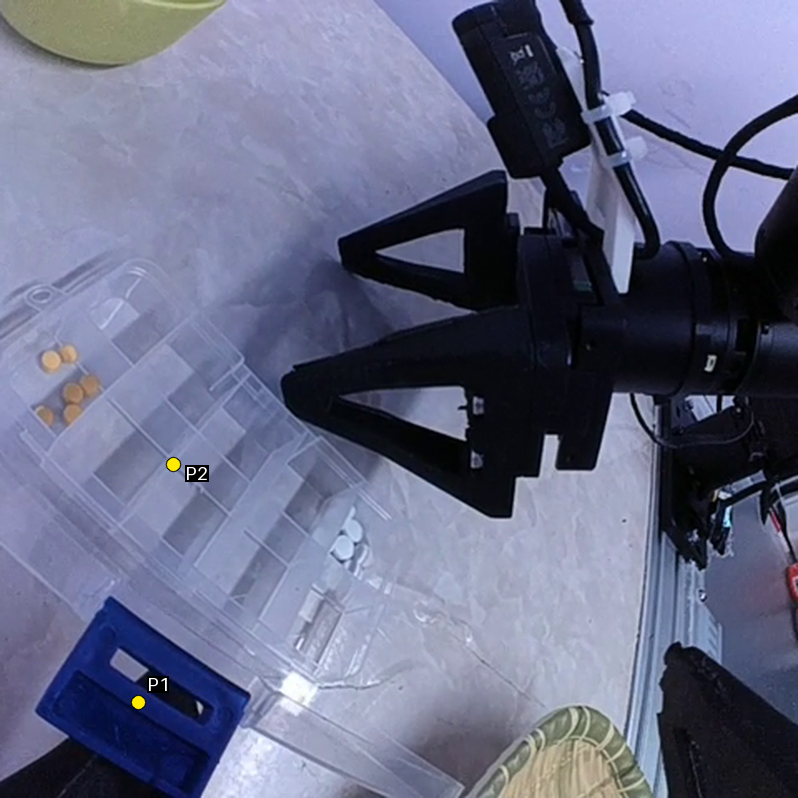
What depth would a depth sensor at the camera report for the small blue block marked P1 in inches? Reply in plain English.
From the look of it, the small blue block marked P1 is 2.6 inches from the camera.
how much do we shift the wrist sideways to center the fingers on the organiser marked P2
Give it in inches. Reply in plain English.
The lateral move that lines the hand up with the organiser marked P2 is 2.9 inches to the left.
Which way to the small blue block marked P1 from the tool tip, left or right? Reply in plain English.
From the hand's current position, the small blue block marked P1 is to the left.
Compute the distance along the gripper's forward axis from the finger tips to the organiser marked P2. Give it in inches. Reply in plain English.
Along where the gripper points, the separation between its tips and the organiser marked P2 is 2.9 inches.
